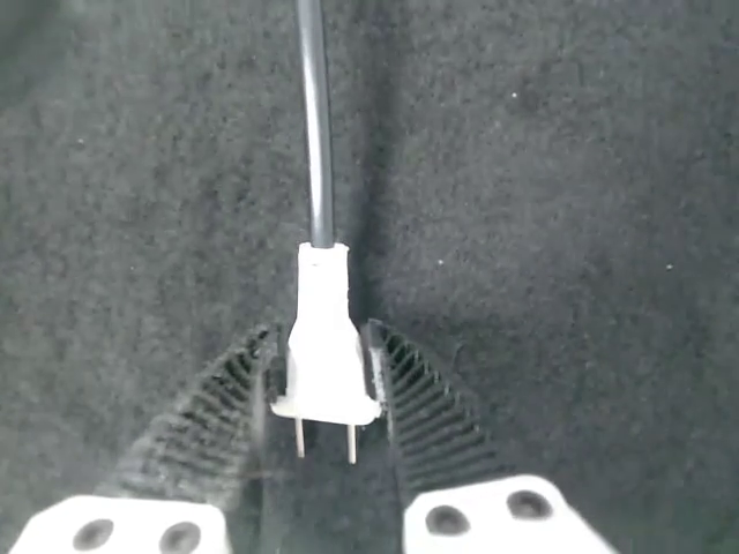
### 8 in — is point 64,118 closer than that to the camera? Return JSON.
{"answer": true}

### 7.3 in — is point 521,283 closer than that to the camera? Return JSON.
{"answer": true}

### 3 in — is point 562,343 closer than that to the camera? Return JSON.
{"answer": false}

### 4 in — is point 631,503 closer than that to the camera? Return JSON.
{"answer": false}

### 10 in — is point 576,132 closer than that to the camera? Return JSON.
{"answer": true}

### 7 in — is point 411,227 closer than that to the camera? Return JSON.
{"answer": true}

### Depth reading at point 553,438? Answer in inches. Return JSON.
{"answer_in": 5.1}

